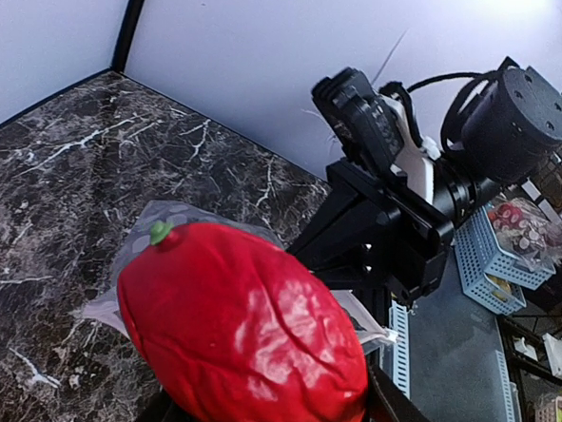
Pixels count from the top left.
> So how far away from us is pixel (365,399) in this picture?
3.1 in
> Find the distance between pixel (283,94) and the camera.
29.2 in
> Find which of pixel (538,300) and pixel (293,328) lies farther from the camera.
Pixel (538,300)
